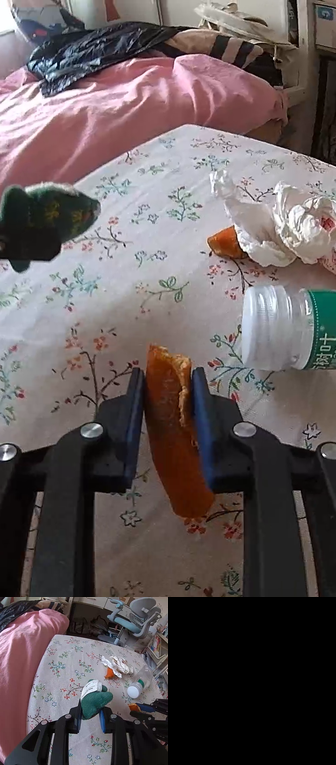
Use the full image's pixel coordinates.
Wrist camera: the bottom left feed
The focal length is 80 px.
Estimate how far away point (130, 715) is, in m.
0.176
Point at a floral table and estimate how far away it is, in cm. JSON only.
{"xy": [59, 677], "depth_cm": 17.8}
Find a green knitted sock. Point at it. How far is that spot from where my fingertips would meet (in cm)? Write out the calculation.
Where the fingertips would meet: at (89, 702), depth ≈ 13.1 cm
Green knitted sock: at (95, 700), depth ≈ 8.6 cm
Forward = object depth − fingertip depth = 8.6 − 13.1 = -4.5 cm
Right of the fingertips ≈ 0.7 cm
Down from the fingertips ≈ -1.3 cm
Total distance = √(forward² + right² + down²) = √((-4.5)² + 0.7² + (-1.3)²) = 4.7 cm
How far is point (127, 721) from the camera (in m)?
0.071
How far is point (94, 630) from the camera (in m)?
1.184
